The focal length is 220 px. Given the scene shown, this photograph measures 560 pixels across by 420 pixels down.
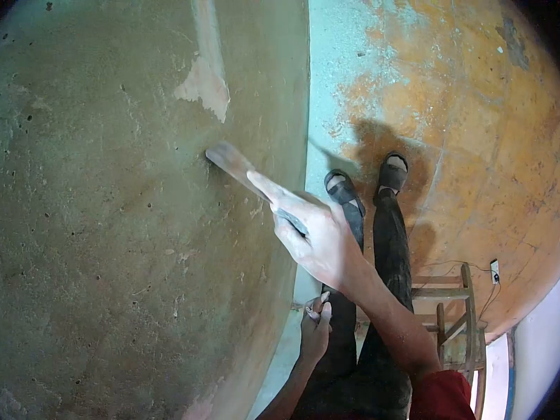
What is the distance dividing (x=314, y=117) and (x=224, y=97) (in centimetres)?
65.5

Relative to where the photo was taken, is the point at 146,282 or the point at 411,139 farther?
the point at 411,139

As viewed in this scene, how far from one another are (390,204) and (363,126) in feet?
1.042

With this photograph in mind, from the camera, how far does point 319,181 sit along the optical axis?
3.080 feet

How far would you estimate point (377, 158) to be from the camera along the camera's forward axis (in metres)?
0.813

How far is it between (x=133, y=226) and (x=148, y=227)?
17 mm

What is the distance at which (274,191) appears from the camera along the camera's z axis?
21.8 centimetres

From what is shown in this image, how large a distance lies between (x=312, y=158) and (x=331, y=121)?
0.192 meters

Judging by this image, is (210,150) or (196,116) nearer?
(196,116)

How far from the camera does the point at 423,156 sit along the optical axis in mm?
728

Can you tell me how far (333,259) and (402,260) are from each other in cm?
47.3

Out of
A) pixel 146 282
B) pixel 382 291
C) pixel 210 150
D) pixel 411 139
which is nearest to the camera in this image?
pixel 146 282

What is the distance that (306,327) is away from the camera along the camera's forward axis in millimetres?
390

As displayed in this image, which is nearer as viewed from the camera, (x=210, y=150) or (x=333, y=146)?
(x=210, y=150)

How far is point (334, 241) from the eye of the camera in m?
0.211

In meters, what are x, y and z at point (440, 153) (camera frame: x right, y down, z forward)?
(0.674, -0.242, 0.690)

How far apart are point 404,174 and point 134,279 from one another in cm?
93.6

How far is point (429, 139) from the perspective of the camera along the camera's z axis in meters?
0.675

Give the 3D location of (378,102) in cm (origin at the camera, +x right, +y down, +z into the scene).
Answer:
(37.6, -40.4, 67.7)

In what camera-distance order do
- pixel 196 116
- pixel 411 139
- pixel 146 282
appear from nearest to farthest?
pixel 146 282 < pixel 196 116 < pixel 411 139

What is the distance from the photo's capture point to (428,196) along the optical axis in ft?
2.694

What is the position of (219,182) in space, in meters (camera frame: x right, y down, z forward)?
(-0.071, -0.032, 0.244)

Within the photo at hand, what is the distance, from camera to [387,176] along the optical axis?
82.4cm
